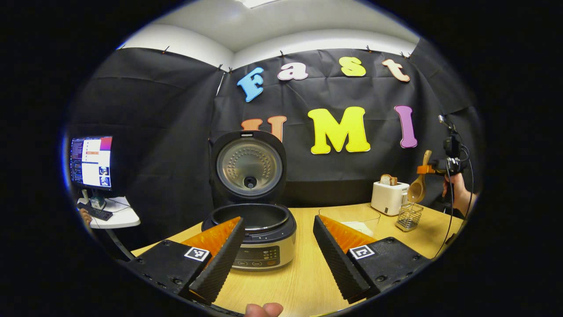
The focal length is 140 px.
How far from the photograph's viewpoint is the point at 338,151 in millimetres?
691

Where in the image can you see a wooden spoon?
(416, 189)

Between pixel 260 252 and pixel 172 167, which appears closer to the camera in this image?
pixel 260 252

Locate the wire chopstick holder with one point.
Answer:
(408, 216)

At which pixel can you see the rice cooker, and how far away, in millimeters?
(260, 246), 193 millimeters

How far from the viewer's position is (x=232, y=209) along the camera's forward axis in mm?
351

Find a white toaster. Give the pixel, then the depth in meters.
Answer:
[388, 198], 0.442 meters

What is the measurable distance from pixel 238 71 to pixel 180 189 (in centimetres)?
119.4

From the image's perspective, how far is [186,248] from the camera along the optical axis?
0.059 meters

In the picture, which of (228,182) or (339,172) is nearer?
(228,182)

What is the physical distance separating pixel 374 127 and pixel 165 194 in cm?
133.3

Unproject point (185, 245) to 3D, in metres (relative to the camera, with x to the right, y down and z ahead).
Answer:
(-0.066, 0.068, 0.062)

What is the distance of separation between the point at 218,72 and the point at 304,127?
1.014 m

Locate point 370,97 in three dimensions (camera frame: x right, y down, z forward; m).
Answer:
(0.515, -0.407, 0.604)

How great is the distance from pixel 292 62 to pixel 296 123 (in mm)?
587

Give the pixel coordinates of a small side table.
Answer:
(124, 218)

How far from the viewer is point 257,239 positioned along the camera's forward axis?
202mm

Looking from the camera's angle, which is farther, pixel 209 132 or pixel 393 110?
pixel 209 132

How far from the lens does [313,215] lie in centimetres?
61.2

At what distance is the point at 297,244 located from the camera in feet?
1.190

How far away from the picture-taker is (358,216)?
520 millimetres

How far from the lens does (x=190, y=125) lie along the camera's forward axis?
0.819m
